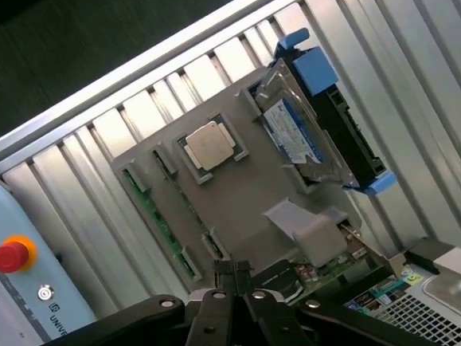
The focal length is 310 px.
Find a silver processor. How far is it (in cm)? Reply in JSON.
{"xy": [210, 145], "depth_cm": 33.7}
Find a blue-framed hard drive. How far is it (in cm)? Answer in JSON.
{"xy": [299, 130], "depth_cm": 24.8}
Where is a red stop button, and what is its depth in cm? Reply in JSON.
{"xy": [9, 255], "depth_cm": 29.9}
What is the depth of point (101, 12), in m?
1.18
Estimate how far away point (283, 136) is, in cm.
29.8
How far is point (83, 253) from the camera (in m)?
0.36
